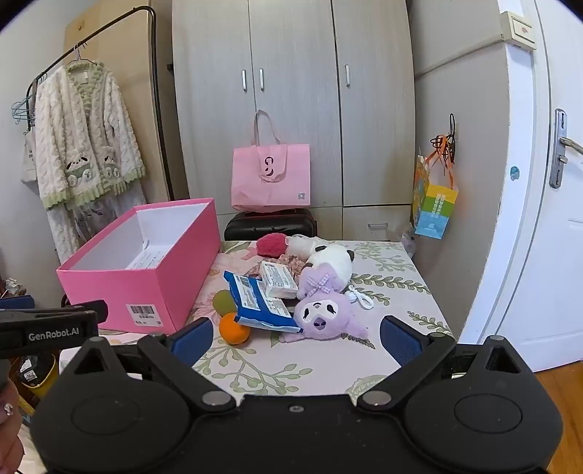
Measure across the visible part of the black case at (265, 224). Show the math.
Actual size ≈ 36.5 cm
Opposite edges: (226, 227), (316, 222)
Size in pixels = √((316 - 226)² + (227 - 222)²) = 90 px
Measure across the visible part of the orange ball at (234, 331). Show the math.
Actual size ≈ 4.0 cm
Opposite edges: (221, 317), (244, 341)
Size in pixels = √((244 - 221)² + (341 - 317)²) = 33 px
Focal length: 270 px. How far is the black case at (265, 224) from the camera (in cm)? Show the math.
Depth = focal length · actual size / size in pixels = 270 · 36.5 / 90 = 109.5 cm
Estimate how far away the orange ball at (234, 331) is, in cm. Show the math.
Depth = focal length · actual size / size in pixels = 270 · 4.0 / 33 = 32.7 cm
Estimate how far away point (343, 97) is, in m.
0.989
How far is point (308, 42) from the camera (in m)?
0.864
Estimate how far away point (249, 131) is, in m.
1.054
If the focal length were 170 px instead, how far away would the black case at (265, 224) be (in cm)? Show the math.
Depth = focal length · actual size / size in pixels = 170 · 36.5 / 90 = 68.9 cm
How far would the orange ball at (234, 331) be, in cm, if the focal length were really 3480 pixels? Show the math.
Depth = focal length · actual size / size in pixels = 3480 · 4.0 / 33 = 421.8 cm
